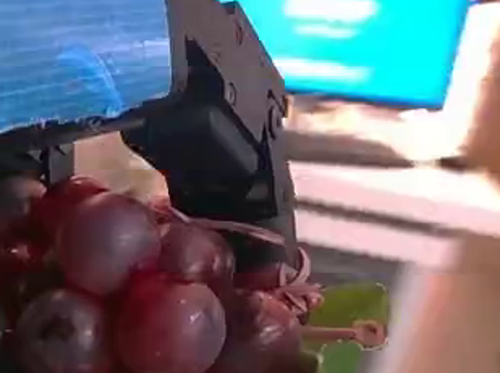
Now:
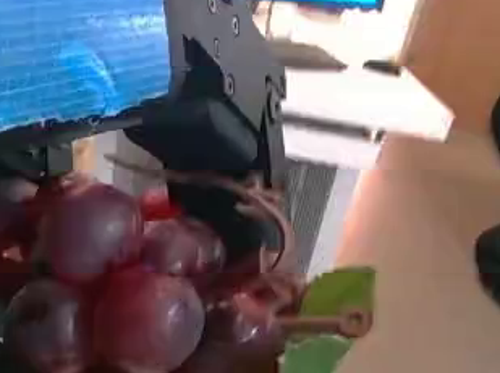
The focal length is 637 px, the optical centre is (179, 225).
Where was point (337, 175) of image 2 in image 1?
[399, 273]
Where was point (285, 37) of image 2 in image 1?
[351, 134]
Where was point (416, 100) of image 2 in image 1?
[479, 194]
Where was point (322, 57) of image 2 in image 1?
[387, 153]
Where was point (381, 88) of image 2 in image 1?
[443, 182]
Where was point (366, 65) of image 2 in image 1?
[433, 163]
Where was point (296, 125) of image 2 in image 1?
[362, 219]
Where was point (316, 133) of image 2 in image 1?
[381, 227]
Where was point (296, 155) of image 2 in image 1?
[361, 249]
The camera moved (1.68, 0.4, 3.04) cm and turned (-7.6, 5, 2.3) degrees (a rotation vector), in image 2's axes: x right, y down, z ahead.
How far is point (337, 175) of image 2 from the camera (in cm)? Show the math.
Same point in image 1: (399, 273)
Lens distortion: small
Corrected for the turn = (399, 273) rotated by (7.6, -5, -2.3) degrees = (338, 181)
Shift in y = 181 - 175 = 6 px, too small to triangulate
Depth ≈ 146.5 cm
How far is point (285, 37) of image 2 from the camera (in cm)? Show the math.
Same point in image 1: (351, 134)
Lens distortion: small
Corrected for the turn = (351, 134) rotated by (7.6, -5, -2.3) degrees = (291, 42)
Shift in x = 291 - 285 = 6 px, too small to triangulate
Depth ≈ 139.4 cm
